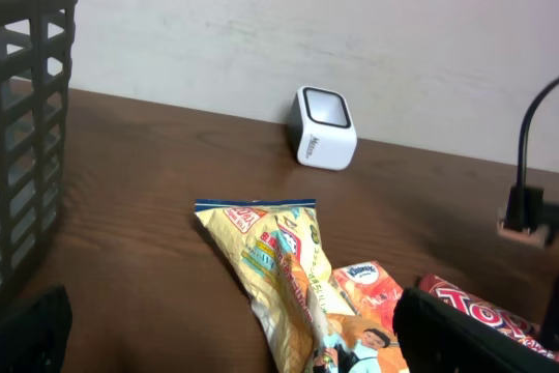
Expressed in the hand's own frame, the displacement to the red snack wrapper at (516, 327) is 25.9 cm right, 17.7 cm down and 14.6 cm forward.
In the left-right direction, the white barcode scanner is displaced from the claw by 12.8 cm right.
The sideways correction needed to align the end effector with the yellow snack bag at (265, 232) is 2.8 cm right.
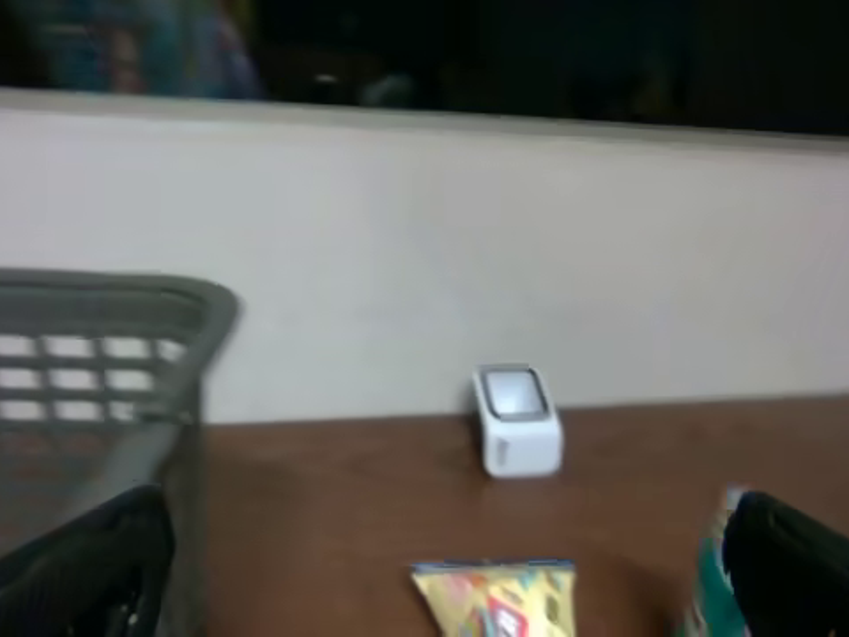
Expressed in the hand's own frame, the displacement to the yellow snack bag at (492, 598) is 3.2 cm right, 29.4 cm down and 21.5 cm forward.
